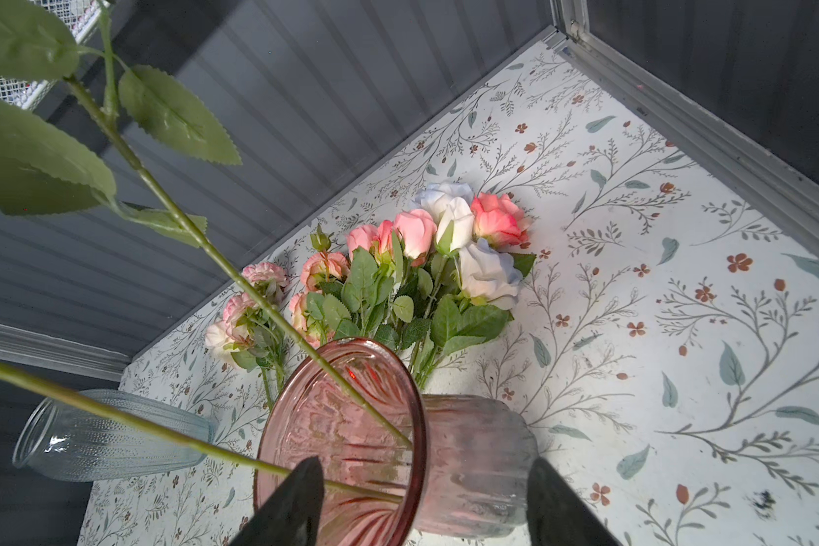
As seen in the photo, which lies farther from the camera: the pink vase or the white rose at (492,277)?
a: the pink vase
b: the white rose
b
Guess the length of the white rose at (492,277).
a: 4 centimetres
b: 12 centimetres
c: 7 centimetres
c
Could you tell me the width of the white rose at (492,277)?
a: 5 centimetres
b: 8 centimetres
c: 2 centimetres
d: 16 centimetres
a
